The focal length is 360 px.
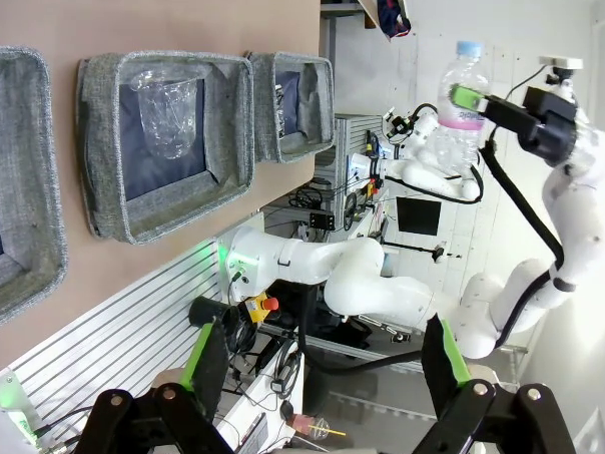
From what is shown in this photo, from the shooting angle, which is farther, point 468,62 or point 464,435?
point 468,62

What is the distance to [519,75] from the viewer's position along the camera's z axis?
2.758 m

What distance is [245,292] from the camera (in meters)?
1.014

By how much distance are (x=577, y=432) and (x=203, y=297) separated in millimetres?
2620

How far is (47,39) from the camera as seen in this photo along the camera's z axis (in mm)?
288

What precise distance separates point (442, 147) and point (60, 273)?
0.457 metres

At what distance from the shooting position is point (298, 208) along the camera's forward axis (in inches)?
86.24

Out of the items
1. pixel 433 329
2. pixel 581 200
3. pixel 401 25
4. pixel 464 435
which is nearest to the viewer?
pixel 464 435

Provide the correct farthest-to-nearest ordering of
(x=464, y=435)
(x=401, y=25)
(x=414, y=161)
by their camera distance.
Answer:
(x=401, y=25) → (x=414, y=161) → (x=464, y=435)

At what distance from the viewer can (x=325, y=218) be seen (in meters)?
2.092

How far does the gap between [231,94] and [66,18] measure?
0.308 meters

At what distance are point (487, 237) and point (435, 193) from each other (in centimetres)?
184.9

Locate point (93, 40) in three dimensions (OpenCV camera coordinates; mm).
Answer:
(-252, -226, 347)

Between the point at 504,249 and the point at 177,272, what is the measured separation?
3.398m

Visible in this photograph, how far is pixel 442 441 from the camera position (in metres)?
0.076

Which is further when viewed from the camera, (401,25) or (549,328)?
(549,328)

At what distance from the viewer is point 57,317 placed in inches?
14.60

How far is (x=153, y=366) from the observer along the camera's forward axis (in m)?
0.749

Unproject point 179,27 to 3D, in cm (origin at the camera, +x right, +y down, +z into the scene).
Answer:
(-18.7, -30.4, 47.5)

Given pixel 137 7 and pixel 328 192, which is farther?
pixel 328 192

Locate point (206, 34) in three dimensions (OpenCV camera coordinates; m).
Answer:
(-0.159, -0.320, 0.532)

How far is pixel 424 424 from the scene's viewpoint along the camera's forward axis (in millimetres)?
2659

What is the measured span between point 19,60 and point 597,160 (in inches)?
26.87
